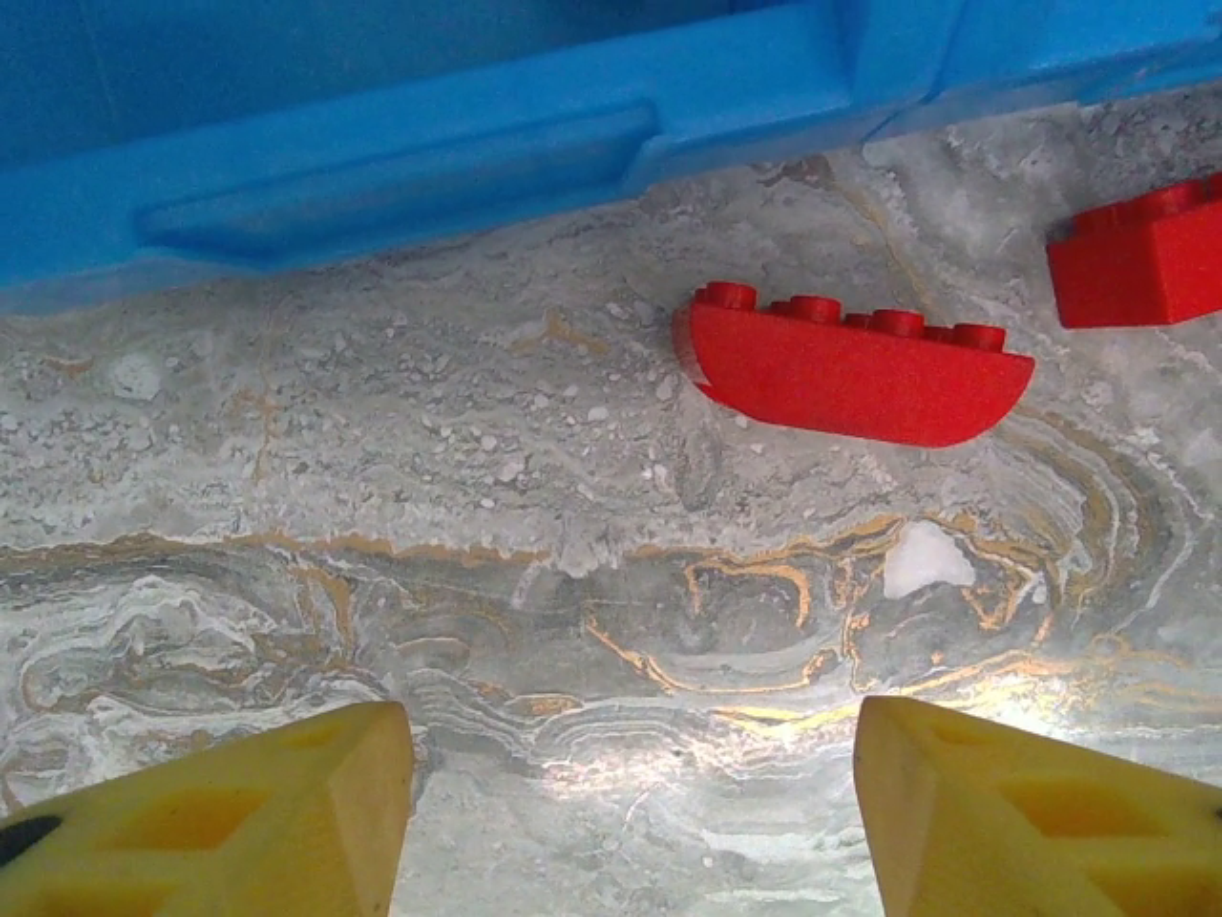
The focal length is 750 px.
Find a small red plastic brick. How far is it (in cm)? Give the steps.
Location: (1138, 262)
Endpoints: (1131, 201), (1155, 323)
Span in the image = √((1155 - 1131)² + (323 - 201)²) = 124 px
True span ≈ 2.4 cm
Depth = focal length · true span / span in the image = 750 · 2.4 / 124 = 14.5 cm
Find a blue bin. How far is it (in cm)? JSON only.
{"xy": [188, 142], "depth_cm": 9.4}
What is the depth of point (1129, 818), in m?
0.064
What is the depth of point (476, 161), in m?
0.101
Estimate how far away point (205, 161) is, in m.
0.094
